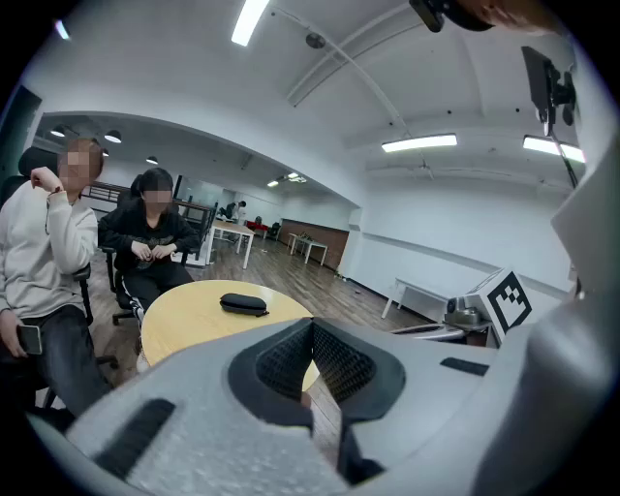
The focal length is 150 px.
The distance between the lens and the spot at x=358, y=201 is 3.7 m.
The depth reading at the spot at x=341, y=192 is 3.3 m.
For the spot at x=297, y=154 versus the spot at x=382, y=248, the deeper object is the spot at x=382, y=248.
